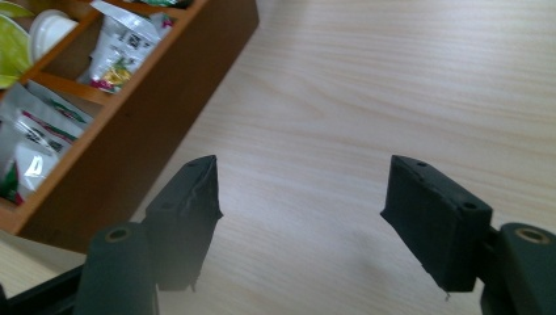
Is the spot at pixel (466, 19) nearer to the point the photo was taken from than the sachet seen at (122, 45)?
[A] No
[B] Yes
A
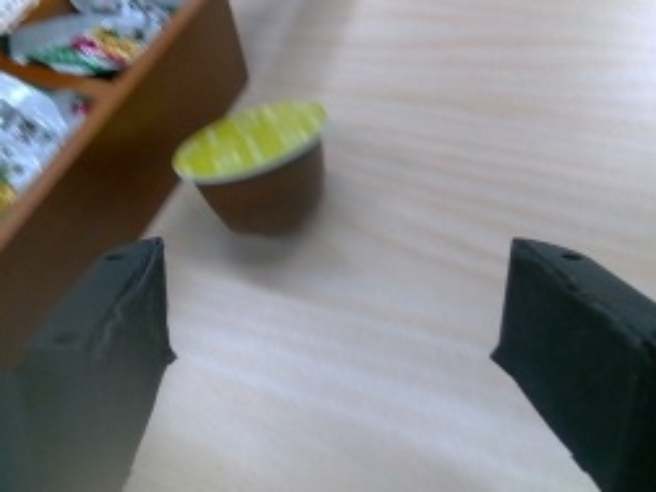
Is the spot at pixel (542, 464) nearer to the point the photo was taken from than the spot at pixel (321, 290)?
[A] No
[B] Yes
B
